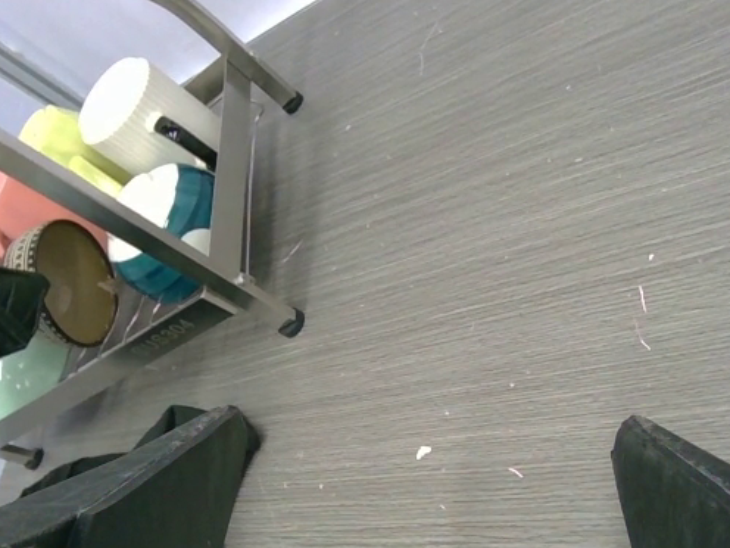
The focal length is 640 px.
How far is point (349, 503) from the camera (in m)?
0.400
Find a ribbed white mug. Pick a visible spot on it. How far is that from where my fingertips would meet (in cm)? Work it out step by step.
Where the fingertips would meet: at (425, 430), depth ≈ 14.9 cm
Ribbed white mug: at (136, 100), depth ≈ 49.6 cm
Ahead = object depth - fingertip depth = 49.6 - 14.9 = 34.7 cm
Right of the fingertips ≈ -23.4 cm
Down from the fingertips ≈ -21.6 cm
Total distance = sqrt(ahead^2 + right^2 + down^2) = sqrt(34.7^2 + (-23.4)^2 + (-21.6)^2) = 47.1 cm
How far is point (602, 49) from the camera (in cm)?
42.1
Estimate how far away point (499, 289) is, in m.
0.394
